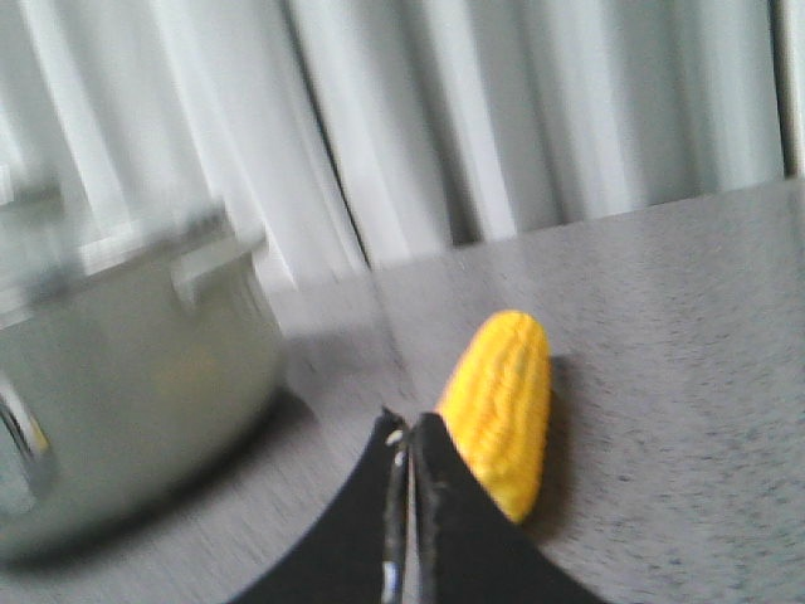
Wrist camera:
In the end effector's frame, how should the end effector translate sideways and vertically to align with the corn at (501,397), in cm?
4.1 cm right, 6.5 cm down.
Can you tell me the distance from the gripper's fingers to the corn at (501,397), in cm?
15.3 cm.
